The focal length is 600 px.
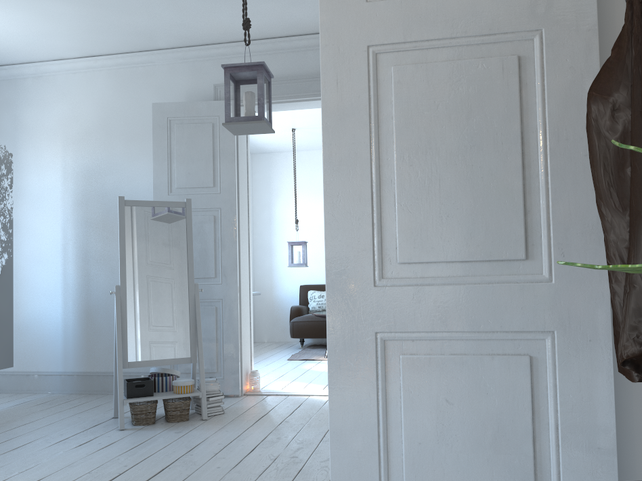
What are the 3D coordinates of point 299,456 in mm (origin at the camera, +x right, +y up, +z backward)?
(-110, -1110, -3061)

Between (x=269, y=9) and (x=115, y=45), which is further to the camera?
(x=115, y=45)

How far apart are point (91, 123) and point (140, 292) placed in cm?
192

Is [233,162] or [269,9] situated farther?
[233,162]

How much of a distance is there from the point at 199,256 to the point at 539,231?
3630 millimetres

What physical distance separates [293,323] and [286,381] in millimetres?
2500

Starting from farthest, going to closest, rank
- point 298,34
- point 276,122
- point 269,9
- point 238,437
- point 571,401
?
point 276,122 > point 298,34 > point 269,9 > point 238,437 > point 571,401

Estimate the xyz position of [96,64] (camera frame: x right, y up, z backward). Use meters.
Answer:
(-1.88, 1.48, -5.09)

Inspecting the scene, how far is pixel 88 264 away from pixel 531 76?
14.5 feet

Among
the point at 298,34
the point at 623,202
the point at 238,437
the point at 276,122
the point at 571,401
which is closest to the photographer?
the point at 623,202

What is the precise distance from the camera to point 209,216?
4.76 meters

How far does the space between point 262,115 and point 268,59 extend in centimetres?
197

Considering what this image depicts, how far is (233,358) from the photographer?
184 inches

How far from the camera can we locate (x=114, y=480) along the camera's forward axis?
2752 mm

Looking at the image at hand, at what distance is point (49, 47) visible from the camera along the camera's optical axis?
4.86 m

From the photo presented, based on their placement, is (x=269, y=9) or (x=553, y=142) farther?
(x=269, y=9)

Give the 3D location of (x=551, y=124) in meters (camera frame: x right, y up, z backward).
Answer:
(0.55, 0.27, -1.42)

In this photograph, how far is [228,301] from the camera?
185 inches

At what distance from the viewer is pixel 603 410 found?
136 centimetres

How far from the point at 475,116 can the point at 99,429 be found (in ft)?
10.6

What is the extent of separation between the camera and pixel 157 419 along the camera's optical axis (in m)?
3.97

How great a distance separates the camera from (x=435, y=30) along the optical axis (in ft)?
4.89

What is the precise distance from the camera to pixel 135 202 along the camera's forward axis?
13.4 ft
